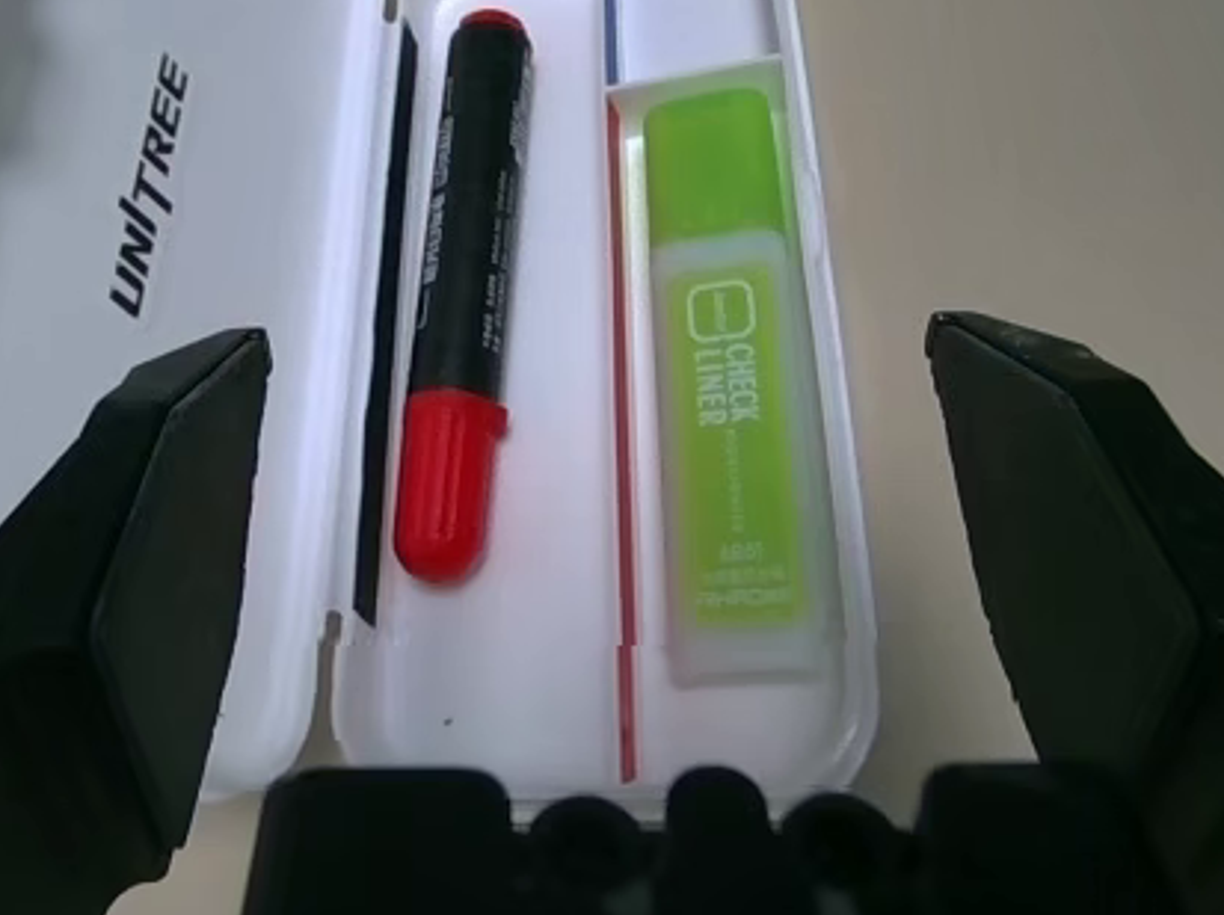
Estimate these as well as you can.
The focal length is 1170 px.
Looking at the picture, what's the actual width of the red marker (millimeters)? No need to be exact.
16 mm
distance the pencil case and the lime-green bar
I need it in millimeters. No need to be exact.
110 mm
